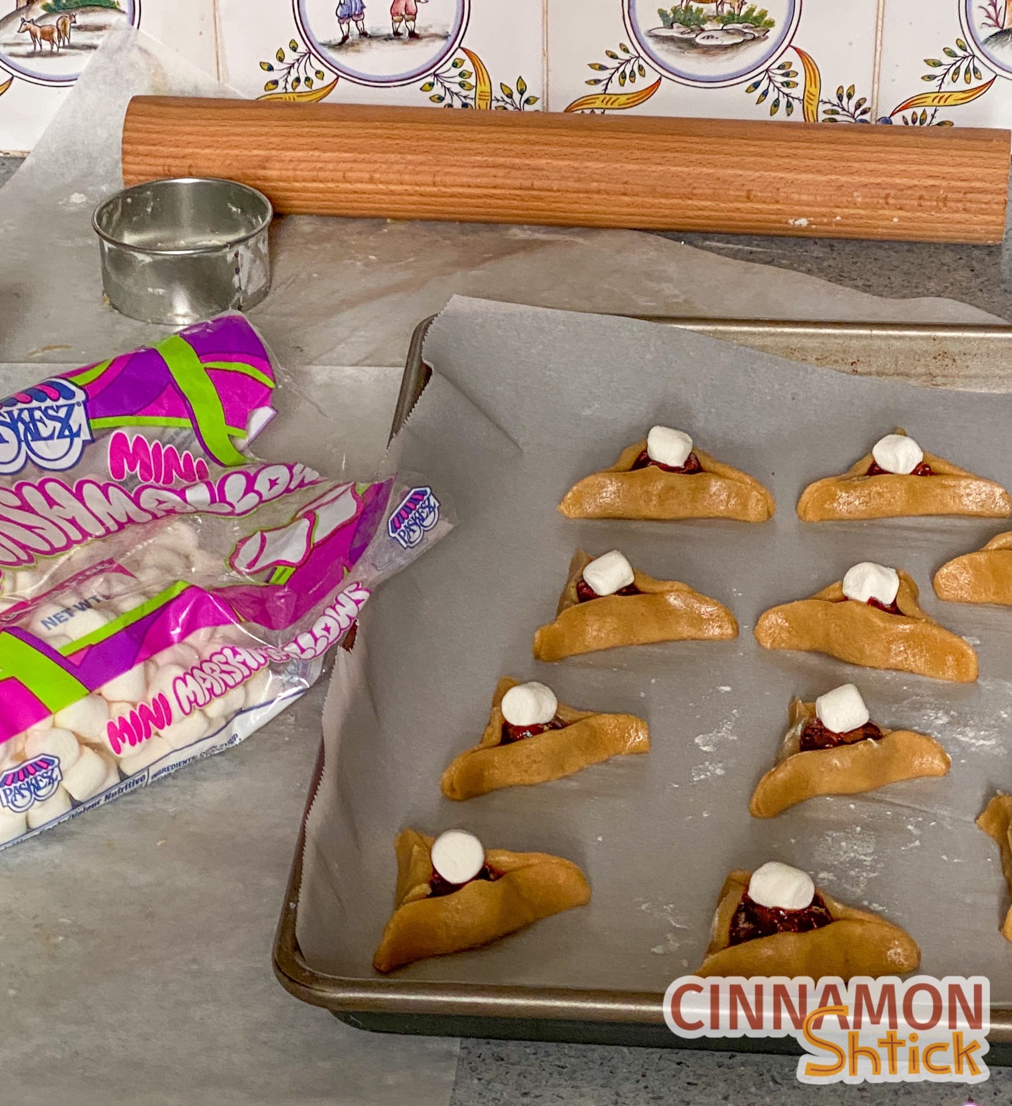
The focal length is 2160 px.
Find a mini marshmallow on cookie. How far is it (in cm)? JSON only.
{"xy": [781, 887], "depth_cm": 53.2}
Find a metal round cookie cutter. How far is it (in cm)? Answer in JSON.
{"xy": [185, 248], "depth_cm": 83.0}
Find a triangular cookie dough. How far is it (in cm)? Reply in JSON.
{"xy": [811, 946], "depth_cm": 52.4}
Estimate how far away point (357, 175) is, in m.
0.863
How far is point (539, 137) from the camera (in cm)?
85.5
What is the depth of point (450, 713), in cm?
60.4
